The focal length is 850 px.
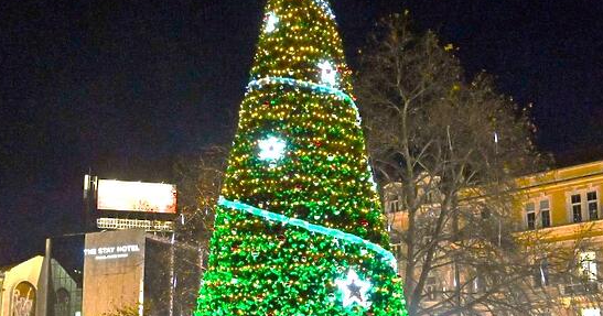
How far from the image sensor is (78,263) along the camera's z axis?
2821 inches

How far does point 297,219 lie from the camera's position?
536 inches

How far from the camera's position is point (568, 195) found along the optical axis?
45468mm

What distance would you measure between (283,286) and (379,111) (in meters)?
10.9

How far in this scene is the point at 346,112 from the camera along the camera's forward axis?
14.6 m

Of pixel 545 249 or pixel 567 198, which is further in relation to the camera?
pixel 567 198

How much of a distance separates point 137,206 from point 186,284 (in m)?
39.2

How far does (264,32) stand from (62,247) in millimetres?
59744

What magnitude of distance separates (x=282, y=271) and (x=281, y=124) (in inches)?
97.6

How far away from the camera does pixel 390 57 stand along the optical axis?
75.7ft

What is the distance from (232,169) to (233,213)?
810 mm

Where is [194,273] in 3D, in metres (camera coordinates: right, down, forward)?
(-3.41, 3.71, 27.03)

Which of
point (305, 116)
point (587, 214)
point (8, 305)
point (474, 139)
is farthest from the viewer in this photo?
point (8, 305)

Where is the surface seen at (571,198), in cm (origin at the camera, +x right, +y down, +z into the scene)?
(1438, 219, 4527)

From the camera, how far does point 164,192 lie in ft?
220

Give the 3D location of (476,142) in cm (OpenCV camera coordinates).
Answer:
(459, -39, 2236)

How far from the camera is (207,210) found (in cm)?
2537

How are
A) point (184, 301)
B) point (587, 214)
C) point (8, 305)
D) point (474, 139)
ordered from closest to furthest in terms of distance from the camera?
point (474, 139) → point (184, 301) → point (587, 214) → point (8, 305)

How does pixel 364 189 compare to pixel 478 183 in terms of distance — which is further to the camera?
pixel 478 183

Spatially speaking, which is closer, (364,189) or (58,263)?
(364,189)

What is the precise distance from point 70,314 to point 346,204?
56.3 meters

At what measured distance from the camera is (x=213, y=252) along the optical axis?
1395 centimetres

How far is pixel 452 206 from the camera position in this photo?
75.7ft
